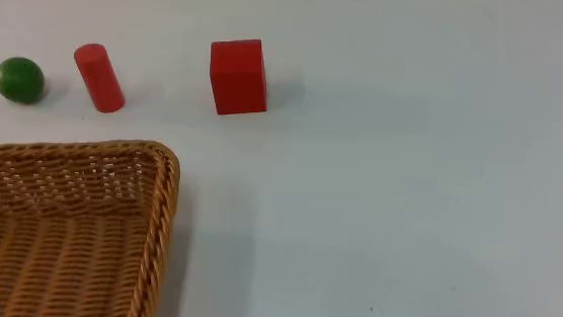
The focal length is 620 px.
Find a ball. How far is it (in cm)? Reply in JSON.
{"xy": [20, 80], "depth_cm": 58.1}
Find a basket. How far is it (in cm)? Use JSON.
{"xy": [157, 227], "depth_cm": 42.0}
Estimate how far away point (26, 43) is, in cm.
68.7
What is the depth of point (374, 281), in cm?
45.9
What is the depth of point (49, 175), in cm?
47.7
